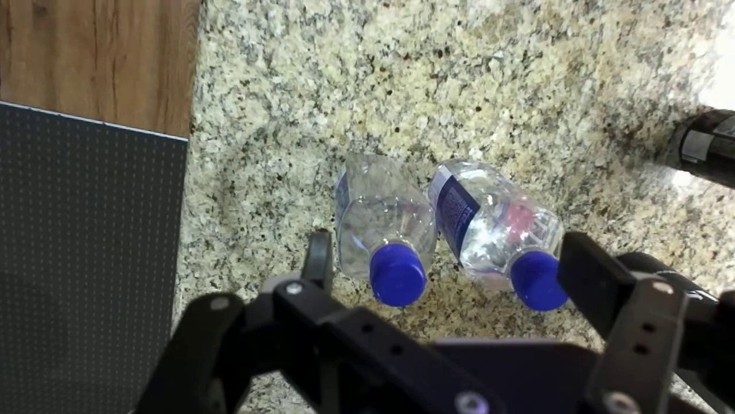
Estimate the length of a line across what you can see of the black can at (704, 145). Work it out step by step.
Physical span ≈ 5.9 cm
Endpoints: (704, 113), (704, 177)
Span in the image = 177 - 113 = 64 px
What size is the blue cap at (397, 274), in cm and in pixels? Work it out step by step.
Physical span ≈ 3.4 cm
Endpoints: (397, 244), (397, 306)
Span in the image = 306 - 244 = 62 px
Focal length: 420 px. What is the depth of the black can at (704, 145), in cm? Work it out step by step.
Depth = focal length × physical span / span in the image = 420 × 5.9 / 64 = 38.7 cm
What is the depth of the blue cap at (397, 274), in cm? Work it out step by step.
Depth = focal length × physical span / span in the image = 420 × 3.4 / 62 = 23.0 cm
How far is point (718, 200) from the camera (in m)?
0.43
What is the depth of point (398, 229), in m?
0.26
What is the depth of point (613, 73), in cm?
37.3
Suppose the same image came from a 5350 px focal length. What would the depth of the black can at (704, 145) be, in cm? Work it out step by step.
Depth = focal length × physical span / span in the image = 5350 × 5.9 / 64 = 493.2 cm
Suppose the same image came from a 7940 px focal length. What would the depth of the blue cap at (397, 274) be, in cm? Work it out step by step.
Depth = focal length × physical span / span in the image = 7940 × 3.4 / 62 = 435.4 cm
